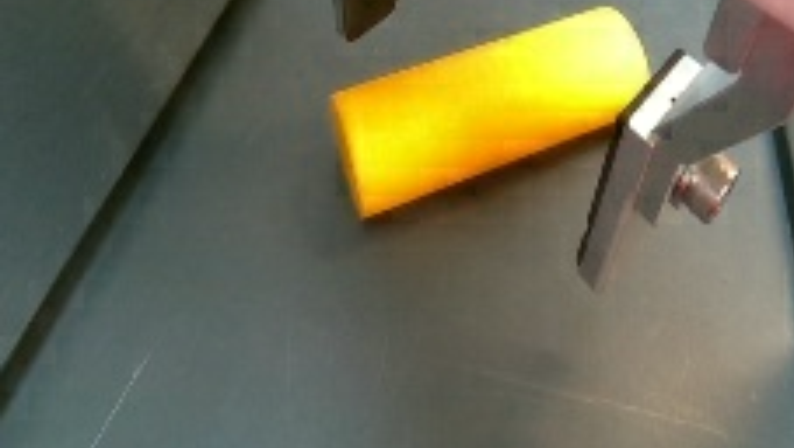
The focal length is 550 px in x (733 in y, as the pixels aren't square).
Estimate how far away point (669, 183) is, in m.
0.102
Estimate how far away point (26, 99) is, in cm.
15.0
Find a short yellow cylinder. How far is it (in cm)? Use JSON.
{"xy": [407, 134], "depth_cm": 15.9}
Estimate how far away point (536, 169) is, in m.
0.183
